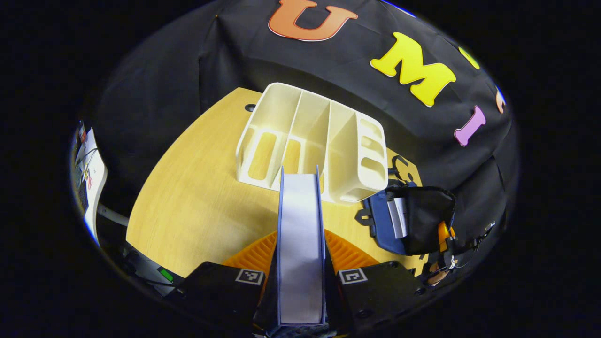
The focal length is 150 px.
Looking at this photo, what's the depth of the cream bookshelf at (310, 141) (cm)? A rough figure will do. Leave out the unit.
48
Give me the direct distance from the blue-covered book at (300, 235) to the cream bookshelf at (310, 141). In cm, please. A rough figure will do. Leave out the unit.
41
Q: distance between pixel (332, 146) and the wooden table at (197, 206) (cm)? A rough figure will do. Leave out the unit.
44
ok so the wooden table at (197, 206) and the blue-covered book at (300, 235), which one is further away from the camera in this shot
wooden table
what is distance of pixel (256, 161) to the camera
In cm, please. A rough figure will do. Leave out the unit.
39
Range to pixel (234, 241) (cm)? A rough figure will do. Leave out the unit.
26
